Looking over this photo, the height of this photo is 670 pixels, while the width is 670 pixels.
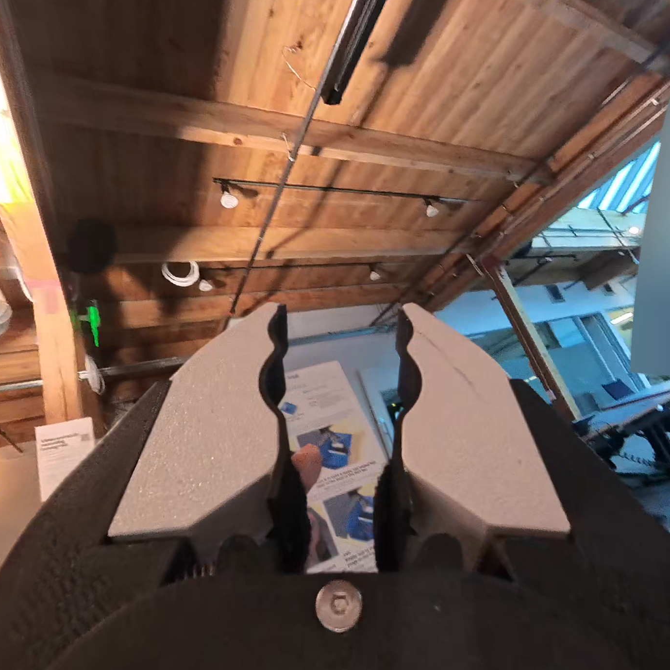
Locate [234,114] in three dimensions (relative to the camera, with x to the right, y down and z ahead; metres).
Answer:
(-0.639, -1.412, 2.539)

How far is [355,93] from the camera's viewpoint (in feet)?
9.147

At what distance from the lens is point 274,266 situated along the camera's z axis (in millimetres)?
4507

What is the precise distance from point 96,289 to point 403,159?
3089 millimetres

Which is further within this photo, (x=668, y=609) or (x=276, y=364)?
(x=276, y=364)

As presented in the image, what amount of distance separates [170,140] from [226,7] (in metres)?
0.901

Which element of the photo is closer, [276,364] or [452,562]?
[452,562]

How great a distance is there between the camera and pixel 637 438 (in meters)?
4.546

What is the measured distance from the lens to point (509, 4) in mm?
2536

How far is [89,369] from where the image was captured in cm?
383.8

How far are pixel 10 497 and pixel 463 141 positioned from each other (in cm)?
650.1

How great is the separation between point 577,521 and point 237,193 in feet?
11.713

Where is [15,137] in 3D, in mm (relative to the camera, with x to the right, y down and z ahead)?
(-1365, -846, 1715)

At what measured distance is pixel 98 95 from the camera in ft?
7.043

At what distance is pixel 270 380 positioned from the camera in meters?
0.096

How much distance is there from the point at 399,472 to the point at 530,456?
0.025 m

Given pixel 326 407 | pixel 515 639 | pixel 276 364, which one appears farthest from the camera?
pixel 326 407

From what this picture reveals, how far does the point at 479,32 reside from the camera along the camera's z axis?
8.704 ft

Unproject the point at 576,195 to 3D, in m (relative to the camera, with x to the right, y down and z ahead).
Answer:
(2.586, -1.486, 4.127)

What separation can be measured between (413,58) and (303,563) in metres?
3.223

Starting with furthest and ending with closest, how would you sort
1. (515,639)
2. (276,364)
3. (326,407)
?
(326,407) > (276,364) > (515,639)

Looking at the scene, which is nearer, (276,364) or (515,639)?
(515,639)

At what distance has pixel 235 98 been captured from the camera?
2544 mm
